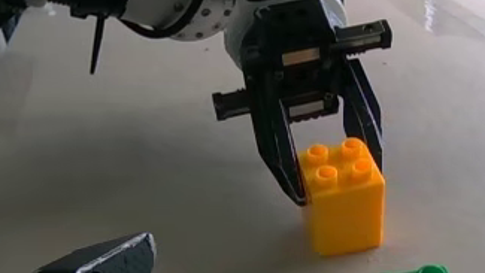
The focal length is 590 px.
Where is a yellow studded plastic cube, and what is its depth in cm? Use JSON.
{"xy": [342, 175], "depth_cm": 25.3}
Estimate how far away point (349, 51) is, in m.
0.294
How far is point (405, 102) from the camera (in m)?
0.385
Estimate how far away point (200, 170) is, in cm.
32.5
